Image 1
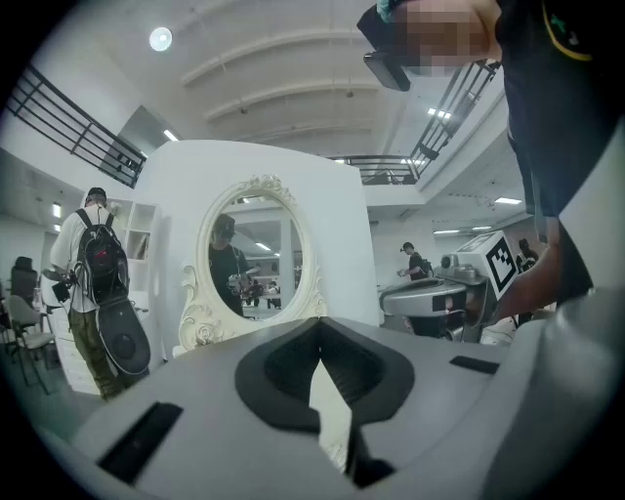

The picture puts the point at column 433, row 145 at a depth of 219 centimeters.
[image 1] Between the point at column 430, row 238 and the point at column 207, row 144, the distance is 557 centimeters.
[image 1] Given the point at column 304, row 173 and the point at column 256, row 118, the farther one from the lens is the point at column 256, row 118.
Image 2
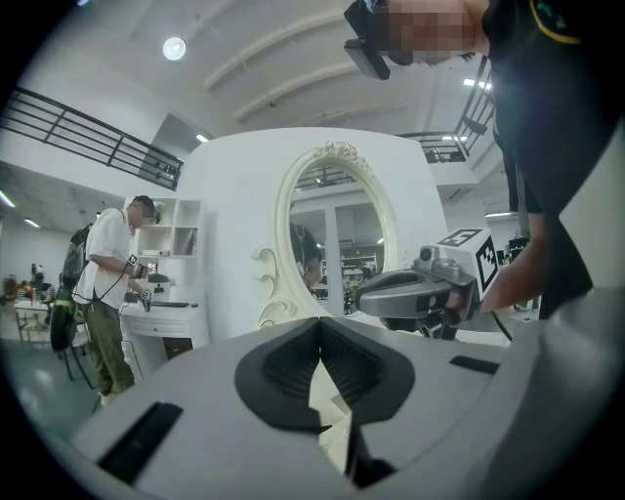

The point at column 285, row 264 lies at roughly 36 centimeters from the camera.
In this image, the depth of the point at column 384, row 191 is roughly 63 centimeters.
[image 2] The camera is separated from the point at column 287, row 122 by 402 centimeters.
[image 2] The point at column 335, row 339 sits 9 centimeters from the camera.
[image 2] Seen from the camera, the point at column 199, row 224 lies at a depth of 133 centimeters.
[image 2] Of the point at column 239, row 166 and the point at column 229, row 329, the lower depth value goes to the point at column 229, row 329.
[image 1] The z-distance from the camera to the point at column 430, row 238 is 385 centimeters.
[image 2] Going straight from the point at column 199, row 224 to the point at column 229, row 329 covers 118 centimeters.
